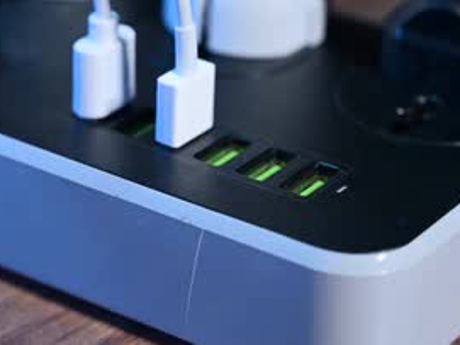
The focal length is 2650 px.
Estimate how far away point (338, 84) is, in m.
0.636
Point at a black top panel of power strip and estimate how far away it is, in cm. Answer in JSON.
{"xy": [258, 106], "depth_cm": 62.3}
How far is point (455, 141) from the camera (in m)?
0.607
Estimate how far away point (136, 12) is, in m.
0.672
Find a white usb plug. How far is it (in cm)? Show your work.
Pixel: (185, 94)
Edges: (179, 147), (192, 26)
Apparent size = √((192 - 179)² + (147 - 26)²) = 122 px
Actual size ≈ 2.7 cm
Depth = focal length · actual size / apparent size = 2650 · 2.7 / 122 = 58.6 cm
